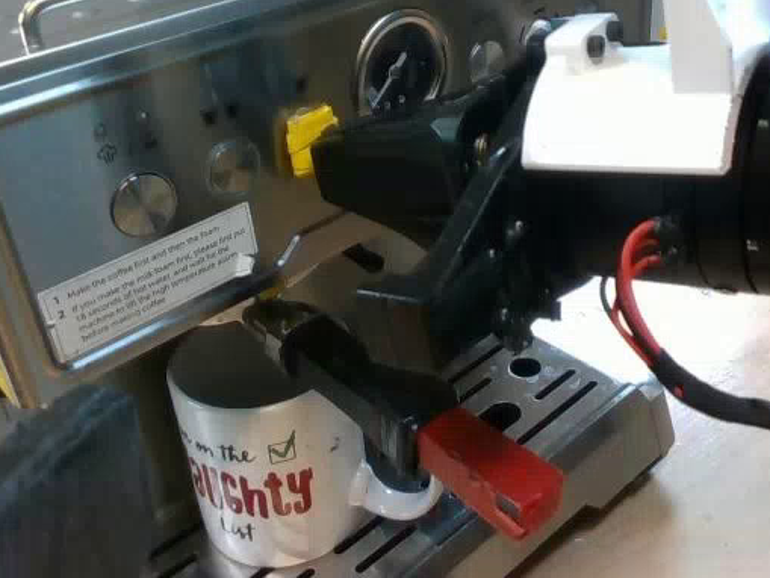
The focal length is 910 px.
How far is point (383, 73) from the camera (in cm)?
32.1
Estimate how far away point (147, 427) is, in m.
0.433
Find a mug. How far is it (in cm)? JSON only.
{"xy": [256, 475], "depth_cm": 39.6}
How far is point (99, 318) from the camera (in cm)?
27.4
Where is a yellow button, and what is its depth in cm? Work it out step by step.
Pixel: (306, 136)
Endpoints: (291, 168), (318, 106)
Apparent size = √((318 − 291)² + (168 − 106)²) = 68 px
Actual size ≈ 2.2 cm
Distance from the camera = focal length × actual size ÷ apparent size = 910 × 2.2 ÷ 68 = 29.4 cm
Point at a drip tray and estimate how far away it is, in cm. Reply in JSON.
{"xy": [587, 400], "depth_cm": 50.8}
